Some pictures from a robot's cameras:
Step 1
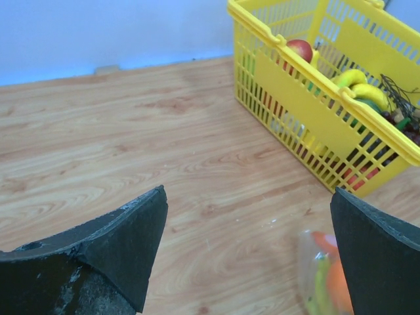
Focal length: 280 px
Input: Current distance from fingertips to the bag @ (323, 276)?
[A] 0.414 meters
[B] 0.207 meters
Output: A
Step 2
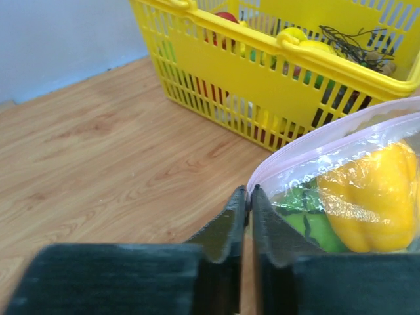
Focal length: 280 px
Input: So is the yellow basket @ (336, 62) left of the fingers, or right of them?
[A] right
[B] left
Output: A
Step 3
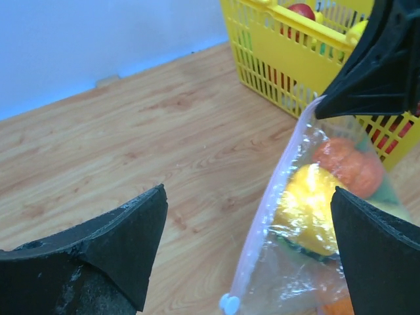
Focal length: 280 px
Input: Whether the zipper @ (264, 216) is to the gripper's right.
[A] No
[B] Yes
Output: B
